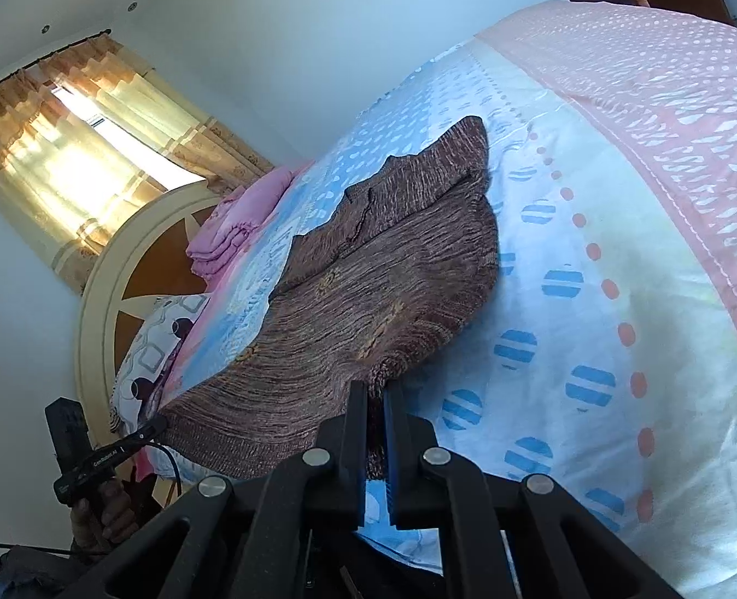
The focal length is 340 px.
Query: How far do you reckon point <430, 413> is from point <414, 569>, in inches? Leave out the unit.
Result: 4.3
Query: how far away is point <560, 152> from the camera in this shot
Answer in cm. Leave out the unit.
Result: 26.3
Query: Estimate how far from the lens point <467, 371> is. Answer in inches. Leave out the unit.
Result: 8.7
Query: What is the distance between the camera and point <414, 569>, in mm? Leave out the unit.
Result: 155
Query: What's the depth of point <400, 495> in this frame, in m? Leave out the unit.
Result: 0.071
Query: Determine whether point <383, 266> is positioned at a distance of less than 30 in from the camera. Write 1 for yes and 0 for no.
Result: 1
